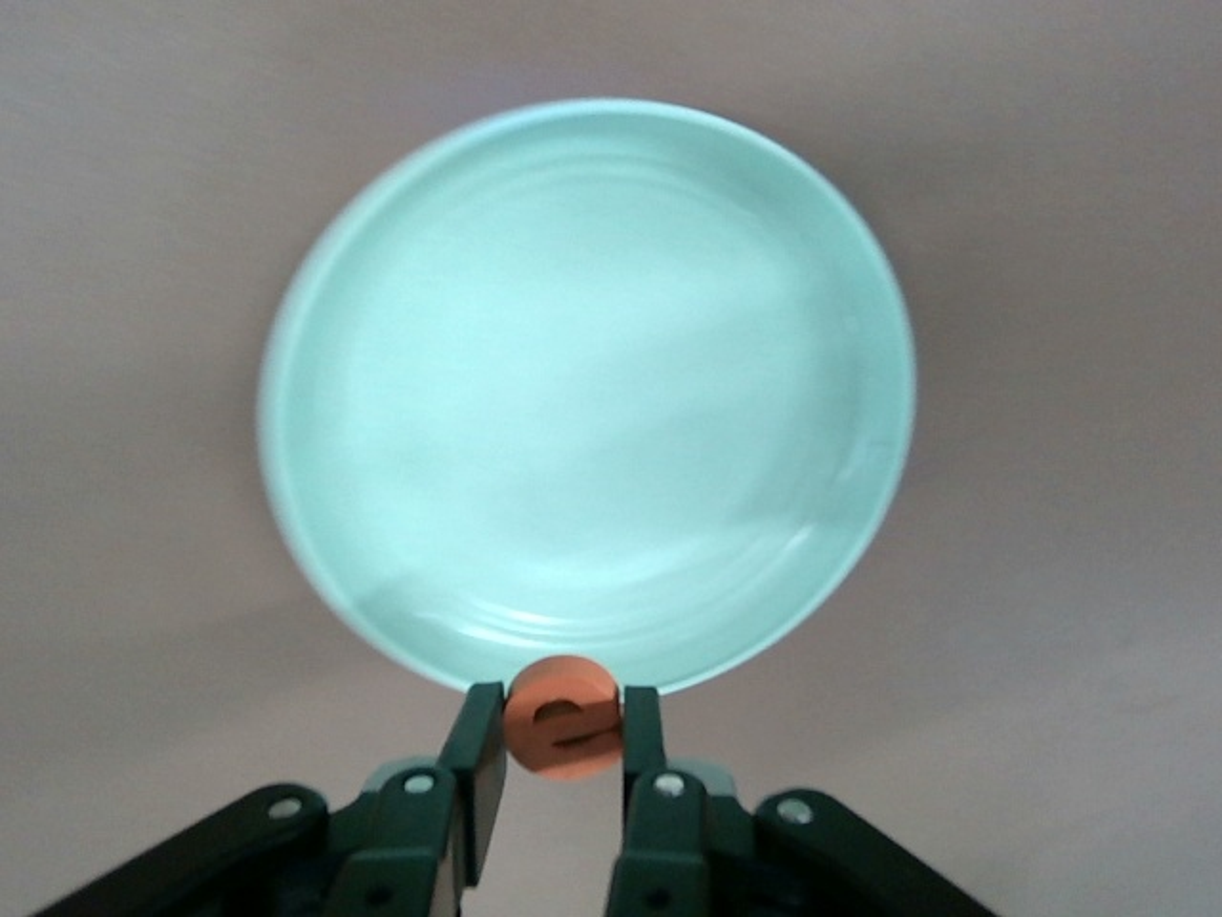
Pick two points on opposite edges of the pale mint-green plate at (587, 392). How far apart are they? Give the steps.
Physical size ≈ 19.5 cm
Opposite edges: (262, 390), (913, 396)
Size in pixels = sqrt((913 - 262)^2 + (396 - 390)^2) = 651 px
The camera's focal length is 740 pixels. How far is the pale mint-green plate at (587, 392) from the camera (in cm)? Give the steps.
Distance from the camera = focal length * physical size / size in pixels = 740 * 19.5 / 651 = 22.2 cm
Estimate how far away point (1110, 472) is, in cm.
29.2
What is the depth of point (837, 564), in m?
0.26
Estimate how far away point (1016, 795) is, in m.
0.37
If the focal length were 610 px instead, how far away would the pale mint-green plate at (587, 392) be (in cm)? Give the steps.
Distance from the camera = focal length * physical size / size in pixels = 610 * 19.5 / 651 = 18.3 cm
